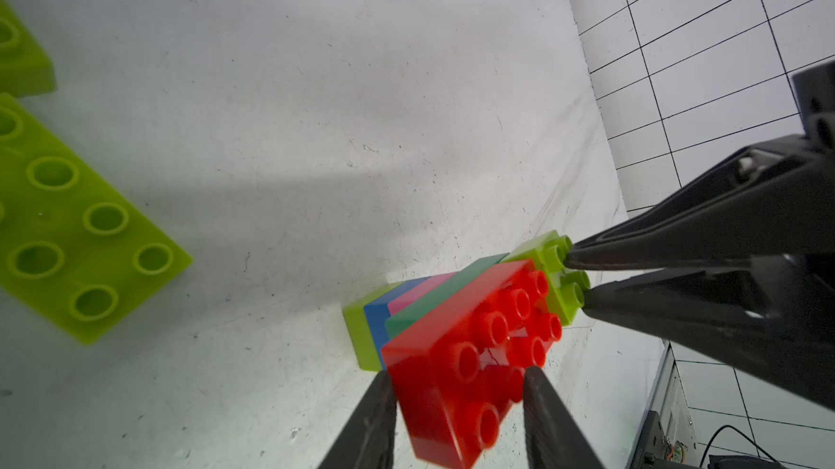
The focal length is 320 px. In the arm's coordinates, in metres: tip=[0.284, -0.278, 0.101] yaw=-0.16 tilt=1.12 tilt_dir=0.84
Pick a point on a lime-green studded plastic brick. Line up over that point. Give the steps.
Lime-green studded plastic brick: pixel (73, 252)
Going straight down, the gripper lands at: (453, 380)
Offset right in the picture ≈ -0.086 m
Offset up in the picture ≈ 0.033 m
Picture right, in the arm's axes = (cos(yaw), sin(yaw)) = (cos(-0.16), sin(-0.16)) = (0.987, -0.159)
Picture up, in the arm's axes = (-sin(yaw), cos(yaw)) = (0.159, 0.987)
Move = offset right · picture right + offset up · picture up = -0.086 · (0.987, -0.159) + 0.033 · (0.159, 0.987) = (-0.080, 0.046) m
New position = tip + move = (0.284, -0.278) + (-0.080, 0.046) = (0.204, -0.232) m
Length of the move = √((-0.080)² + 0.046²) = 0.092 m
Lined up already (within 0.02 m)? 0.092 ≥ 0.02, so no
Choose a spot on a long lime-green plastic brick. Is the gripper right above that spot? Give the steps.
Long lime-green plastic brick: pixel (356, 319)
Going straight down, the gripper lands at: (453, 380)
Offset right in the picture ≈ 0.011 m (measured in the arm's xy plane; from this camera angle, the point appears left of the landing spot)
Offset up in the picture ≈ 0.020 m
Picture right, in the arm's axes = (cos(yaw), sin(yaw)) = (cos(-0.16), sin(-0.16)) = (0.987, -0.159)
Picture up, in the arm's axes = (-sin(yaw), cos(yaw)) = (0.159, 0.987)
Move = offset right · picture right + offset up · picture up = 0.011 · (0.987, -0.159) + 0.020 · (0.159, 0.987) = (0.014, 0.018) m
New position = tip + move = (0.284, -0.278) + (0.014, 0.018) = (0.298, -0.260) m
Length of the move = √(0.014² + 0.018²) = 0.023 m
Lined up (within 0.02 m)? 0.023 ≥ 0.02, so no
